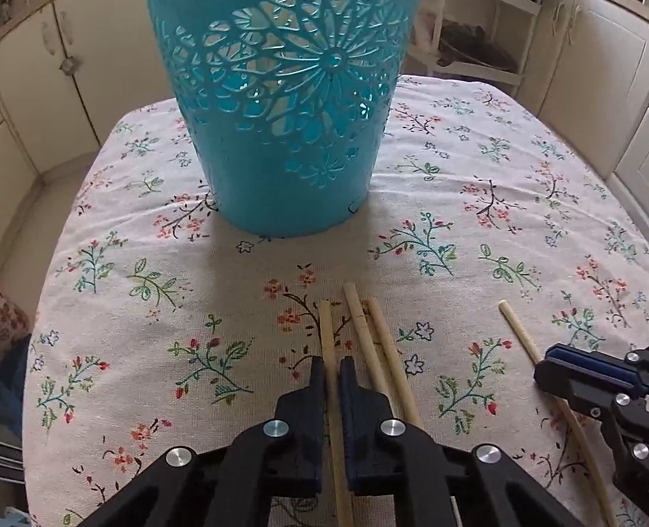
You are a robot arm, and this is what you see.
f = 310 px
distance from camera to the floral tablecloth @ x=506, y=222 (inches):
7.3
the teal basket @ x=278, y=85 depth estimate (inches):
3.8
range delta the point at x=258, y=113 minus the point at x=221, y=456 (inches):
1.4
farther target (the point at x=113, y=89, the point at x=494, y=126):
point at x=113, y=89
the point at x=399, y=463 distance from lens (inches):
2.6
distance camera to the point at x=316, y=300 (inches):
5.9
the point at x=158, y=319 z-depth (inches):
5.4
